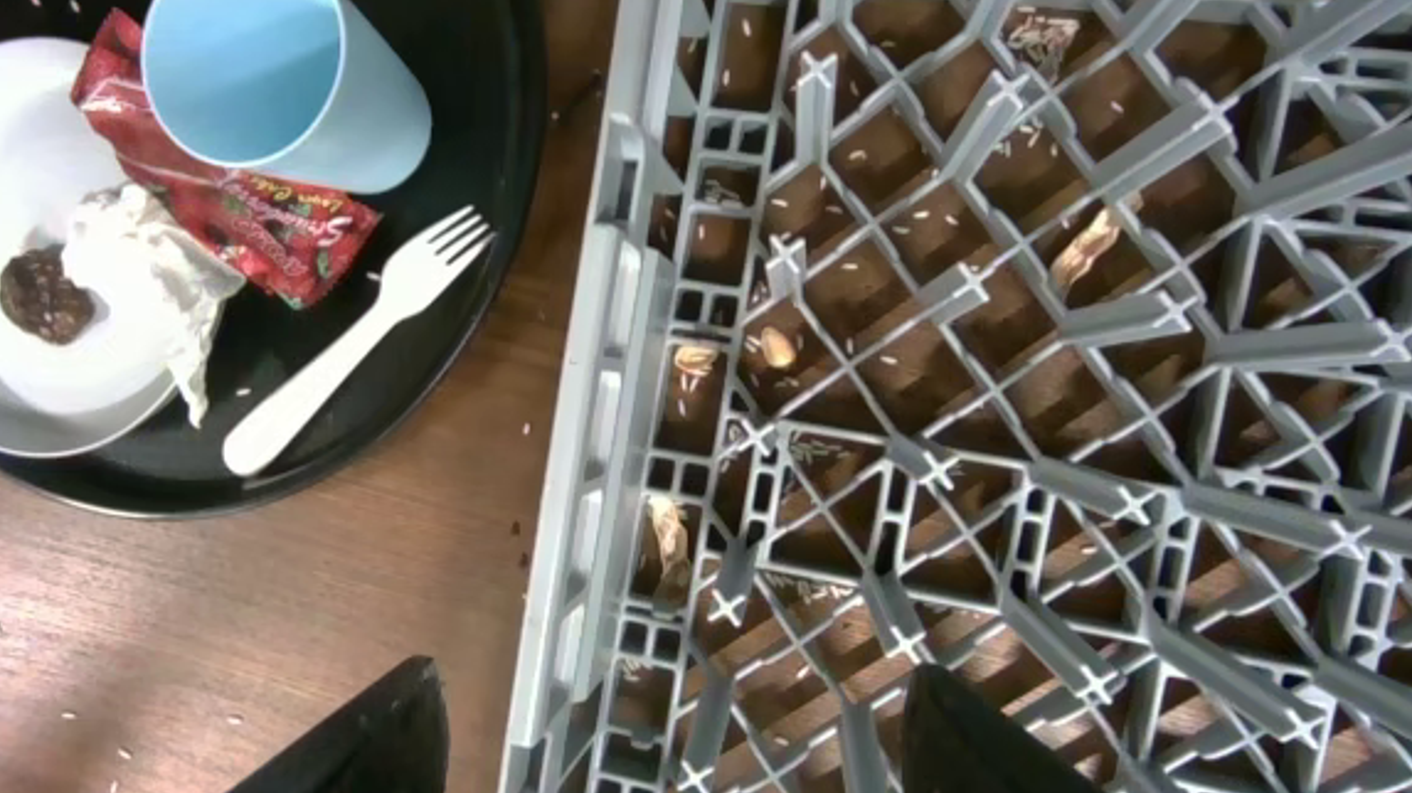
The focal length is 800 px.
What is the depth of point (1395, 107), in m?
0.277
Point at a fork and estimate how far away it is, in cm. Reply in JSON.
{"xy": [425, 267], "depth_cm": 33.9}
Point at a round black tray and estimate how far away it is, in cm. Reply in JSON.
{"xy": [457, 16], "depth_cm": 34.1}
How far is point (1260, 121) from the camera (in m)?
0.281
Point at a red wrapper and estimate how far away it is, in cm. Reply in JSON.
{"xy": [282, 227], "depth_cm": 34.2}
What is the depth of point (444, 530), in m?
0.353
